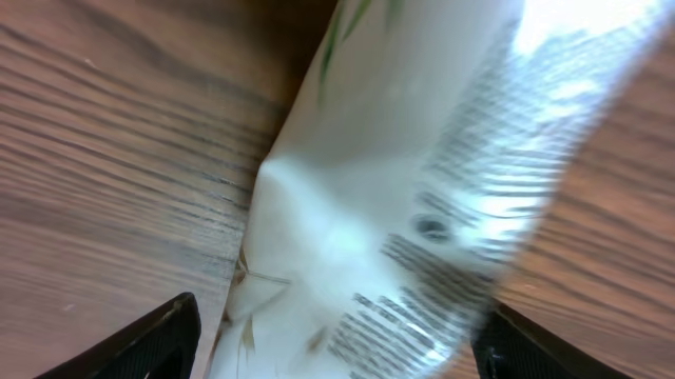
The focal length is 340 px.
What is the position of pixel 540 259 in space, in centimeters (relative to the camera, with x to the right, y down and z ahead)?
(7.6, 2.6, 12.6)

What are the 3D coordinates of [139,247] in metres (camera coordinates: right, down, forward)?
(-0.069, 0.021, 0.121)

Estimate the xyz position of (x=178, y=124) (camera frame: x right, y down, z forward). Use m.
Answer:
(-0.046, -0.019, 0.102)

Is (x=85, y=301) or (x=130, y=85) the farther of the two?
(x=85, y=301)

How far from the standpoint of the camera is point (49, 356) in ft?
0.47

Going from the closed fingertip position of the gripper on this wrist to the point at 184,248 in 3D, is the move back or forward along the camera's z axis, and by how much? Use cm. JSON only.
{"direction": "forward", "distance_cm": 2.6}

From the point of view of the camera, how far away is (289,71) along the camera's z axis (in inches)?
3.76

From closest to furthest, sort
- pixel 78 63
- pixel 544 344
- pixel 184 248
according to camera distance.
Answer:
pixel 544 344 → pixel 78 63 → pixel 184 248

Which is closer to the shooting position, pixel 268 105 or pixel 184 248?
pixel 268 105

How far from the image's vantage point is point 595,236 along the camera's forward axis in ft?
0.40

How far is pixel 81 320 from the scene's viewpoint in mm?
135

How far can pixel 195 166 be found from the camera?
0.11m

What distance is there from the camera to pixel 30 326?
0.14 m

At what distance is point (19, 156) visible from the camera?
105 mm

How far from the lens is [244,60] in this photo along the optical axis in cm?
9.4

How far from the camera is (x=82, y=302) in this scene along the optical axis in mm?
131

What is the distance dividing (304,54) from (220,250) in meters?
0.07

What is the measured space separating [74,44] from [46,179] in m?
0.04

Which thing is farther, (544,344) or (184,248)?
(184,248)

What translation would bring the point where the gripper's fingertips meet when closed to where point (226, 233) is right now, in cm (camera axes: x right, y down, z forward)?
(-3.7, -1.9, 2.4)

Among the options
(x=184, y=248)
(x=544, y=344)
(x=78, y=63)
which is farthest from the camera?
(x=184, y=248)

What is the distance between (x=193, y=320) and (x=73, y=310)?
76 millimetres

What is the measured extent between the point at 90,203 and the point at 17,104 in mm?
34

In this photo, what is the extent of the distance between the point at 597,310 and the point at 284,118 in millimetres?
145

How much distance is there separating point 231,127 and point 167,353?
0.06m

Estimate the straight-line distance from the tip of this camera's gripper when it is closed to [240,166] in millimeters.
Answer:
52

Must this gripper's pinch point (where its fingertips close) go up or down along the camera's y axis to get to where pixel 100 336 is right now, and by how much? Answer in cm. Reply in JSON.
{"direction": "down", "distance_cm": 2.6}
